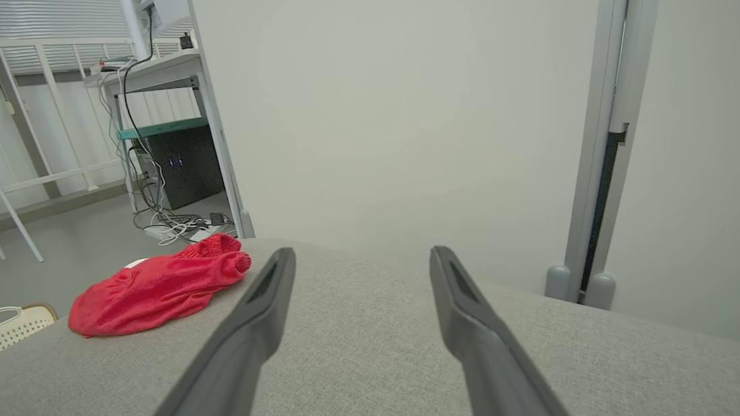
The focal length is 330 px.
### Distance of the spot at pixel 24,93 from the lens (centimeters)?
165.1 centimeters.

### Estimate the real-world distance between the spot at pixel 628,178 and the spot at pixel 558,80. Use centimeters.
18.9 centimeters.

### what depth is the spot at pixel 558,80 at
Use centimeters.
52.9 centimeters.

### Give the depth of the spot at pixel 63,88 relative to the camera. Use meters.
1.746 meters.

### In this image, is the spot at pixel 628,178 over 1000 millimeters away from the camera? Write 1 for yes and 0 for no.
0

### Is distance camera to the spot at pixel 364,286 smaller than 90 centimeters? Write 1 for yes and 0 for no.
1

